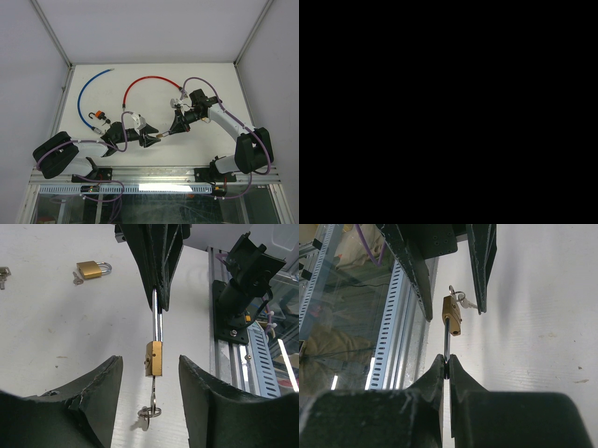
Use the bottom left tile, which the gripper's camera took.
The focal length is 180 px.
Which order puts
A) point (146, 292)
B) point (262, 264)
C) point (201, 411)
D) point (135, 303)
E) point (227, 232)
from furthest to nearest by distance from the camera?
point (227, 232), point (135, 303), point (262, 264), point (146, 292), point (201, 411)

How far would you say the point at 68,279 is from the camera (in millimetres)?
383

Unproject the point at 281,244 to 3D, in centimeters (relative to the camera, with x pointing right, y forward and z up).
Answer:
(20.2, 27.9, 14.3)

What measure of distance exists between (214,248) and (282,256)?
366 millimetres

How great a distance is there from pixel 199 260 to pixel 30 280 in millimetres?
436

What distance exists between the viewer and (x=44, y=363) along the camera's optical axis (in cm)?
26.3

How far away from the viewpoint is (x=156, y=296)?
15.6 centimetres

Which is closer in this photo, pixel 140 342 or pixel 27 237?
pixel 140 342

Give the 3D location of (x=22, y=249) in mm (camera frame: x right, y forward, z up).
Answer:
(-290, 412, 201)

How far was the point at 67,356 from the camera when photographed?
0.905ft

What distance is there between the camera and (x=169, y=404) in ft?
0.858

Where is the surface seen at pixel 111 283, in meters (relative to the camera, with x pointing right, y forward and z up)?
(-0.083, 0.398, 0.118)

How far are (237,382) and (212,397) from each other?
27.8 centimetres

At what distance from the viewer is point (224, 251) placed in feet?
2.030

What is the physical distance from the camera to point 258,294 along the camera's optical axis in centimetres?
33.5

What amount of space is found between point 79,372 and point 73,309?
0.128 metres

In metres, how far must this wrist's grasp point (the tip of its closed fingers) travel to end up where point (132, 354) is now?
0.154

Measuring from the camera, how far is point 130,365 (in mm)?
287

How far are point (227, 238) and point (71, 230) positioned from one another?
18.94 inches

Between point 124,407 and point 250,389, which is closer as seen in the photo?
point 124,407

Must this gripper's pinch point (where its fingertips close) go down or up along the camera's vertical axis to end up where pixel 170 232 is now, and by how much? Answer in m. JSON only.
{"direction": "up", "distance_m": 0.111}

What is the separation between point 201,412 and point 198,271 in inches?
19.09

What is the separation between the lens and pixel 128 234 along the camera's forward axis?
0.458 feet

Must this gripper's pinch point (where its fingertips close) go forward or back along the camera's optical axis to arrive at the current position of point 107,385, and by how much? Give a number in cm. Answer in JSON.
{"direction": "back", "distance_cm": 5.2}

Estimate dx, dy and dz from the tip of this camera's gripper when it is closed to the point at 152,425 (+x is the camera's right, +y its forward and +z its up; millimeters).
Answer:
(4, 90, -98)

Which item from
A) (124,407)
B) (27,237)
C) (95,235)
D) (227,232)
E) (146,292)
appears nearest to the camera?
(146,292)

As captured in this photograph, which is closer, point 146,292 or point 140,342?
point 146,292
